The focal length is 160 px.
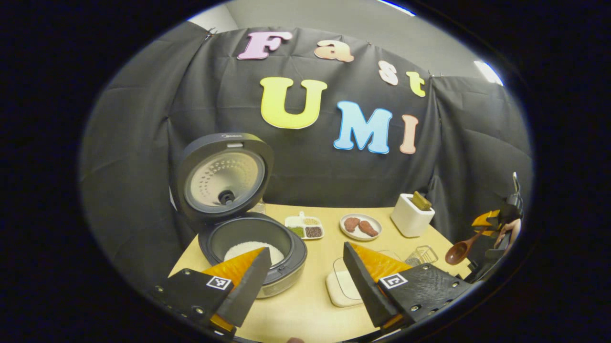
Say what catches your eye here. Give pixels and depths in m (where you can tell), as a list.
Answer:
- small wire basket [422, 255]
- flat white container [340, 288]: 0.338 m
- table [305, 309]
- rice cooker [247, 247]: 0.423 m
- plate [361, 226]: 0.714 m
- wooden spoon [462, 249]

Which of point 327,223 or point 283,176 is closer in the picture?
point 327,223

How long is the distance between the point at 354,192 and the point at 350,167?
201 millimetres

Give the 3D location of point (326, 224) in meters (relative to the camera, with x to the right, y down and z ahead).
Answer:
(0.108, 0.287, 0.748)

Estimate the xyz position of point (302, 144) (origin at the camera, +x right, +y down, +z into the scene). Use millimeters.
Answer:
(-20, -202, 847)

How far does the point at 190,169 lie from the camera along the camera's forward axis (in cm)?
24.0

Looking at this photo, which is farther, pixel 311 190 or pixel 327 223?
pixel 311 190

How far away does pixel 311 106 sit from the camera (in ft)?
2.556

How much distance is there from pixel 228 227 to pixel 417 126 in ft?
4.389

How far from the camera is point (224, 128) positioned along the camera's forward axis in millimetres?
755

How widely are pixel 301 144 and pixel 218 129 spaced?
0.510m

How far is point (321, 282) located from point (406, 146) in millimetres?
1084

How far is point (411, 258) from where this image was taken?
388 mm

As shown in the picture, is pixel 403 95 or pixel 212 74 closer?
pixel 212 74

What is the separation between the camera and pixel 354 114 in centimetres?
82.5

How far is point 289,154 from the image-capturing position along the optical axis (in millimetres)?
857

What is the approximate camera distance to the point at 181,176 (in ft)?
0.755

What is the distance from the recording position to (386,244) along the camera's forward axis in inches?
23.14
